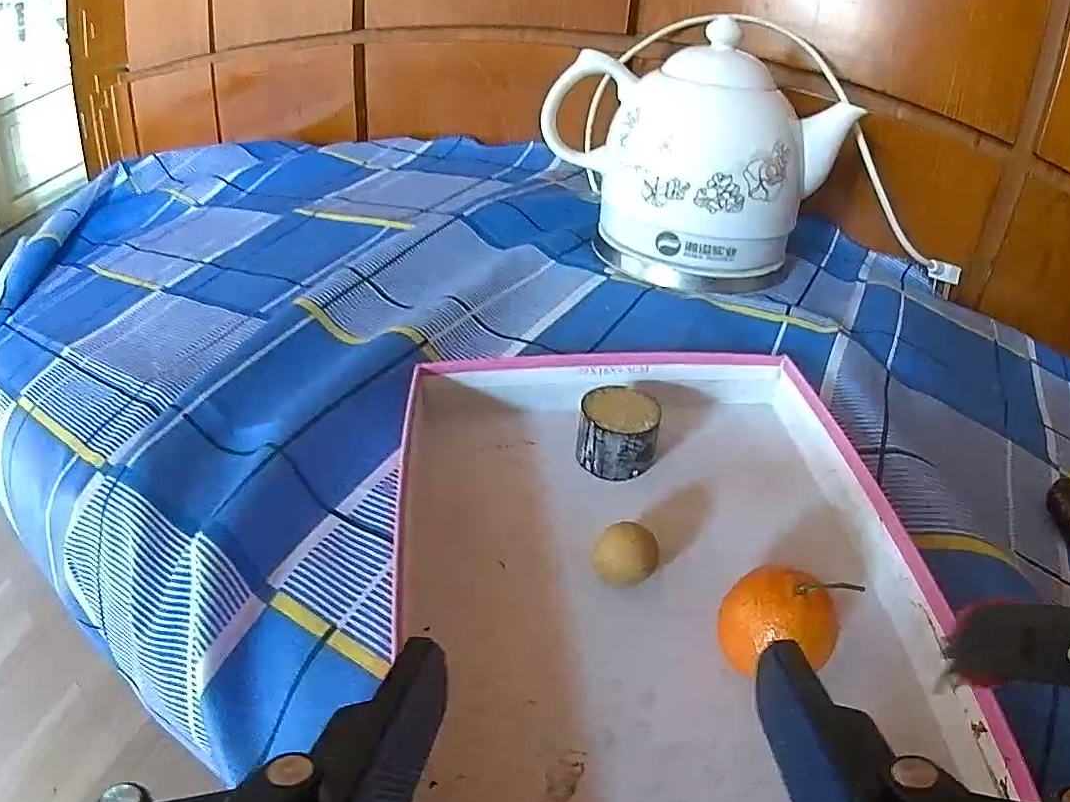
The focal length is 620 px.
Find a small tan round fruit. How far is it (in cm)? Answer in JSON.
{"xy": [623, 554], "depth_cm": 21.8}
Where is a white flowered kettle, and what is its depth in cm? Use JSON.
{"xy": [706, 161], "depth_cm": 35.6}
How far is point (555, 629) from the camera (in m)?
0.215
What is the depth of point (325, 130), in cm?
71.0
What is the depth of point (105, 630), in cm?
23.6
